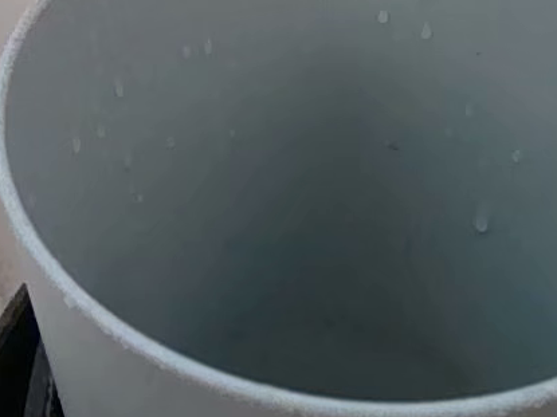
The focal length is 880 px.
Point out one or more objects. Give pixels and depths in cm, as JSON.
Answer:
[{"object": "cup", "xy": [364, 229], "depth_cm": 13.6}]

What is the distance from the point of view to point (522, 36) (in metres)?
0.109

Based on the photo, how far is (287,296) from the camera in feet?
0.476

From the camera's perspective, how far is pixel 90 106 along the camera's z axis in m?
0.103

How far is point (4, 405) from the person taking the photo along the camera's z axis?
0.104 metres

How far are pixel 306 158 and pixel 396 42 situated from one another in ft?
0.071

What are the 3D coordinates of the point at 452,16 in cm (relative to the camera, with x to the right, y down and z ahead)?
(2.1, -2.3, 11.3)

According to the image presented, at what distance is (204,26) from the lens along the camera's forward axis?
112 mm

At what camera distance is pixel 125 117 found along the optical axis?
11.0 centimetres

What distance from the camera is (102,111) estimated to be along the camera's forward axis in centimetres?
10.6

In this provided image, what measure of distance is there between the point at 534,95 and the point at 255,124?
0.037 meters

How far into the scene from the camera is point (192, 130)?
0.119 metres

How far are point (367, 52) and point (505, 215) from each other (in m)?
0.029

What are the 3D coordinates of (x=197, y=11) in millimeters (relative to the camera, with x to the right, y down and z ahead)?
(-10, -24, 110)
